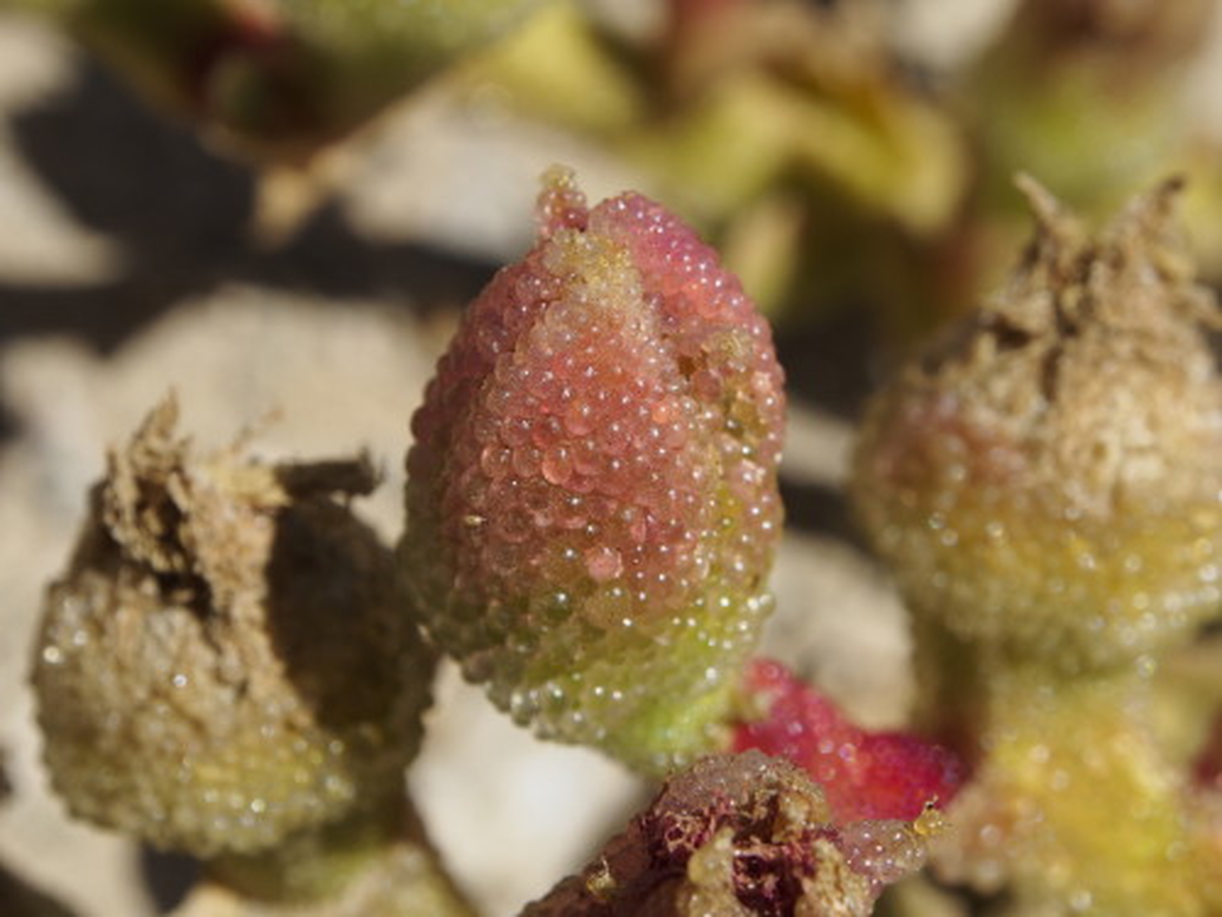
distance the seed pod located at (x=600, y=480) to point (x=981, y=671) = 2cm
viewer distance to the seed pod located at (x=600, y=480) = 6cm
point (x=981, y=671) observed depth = 8cm
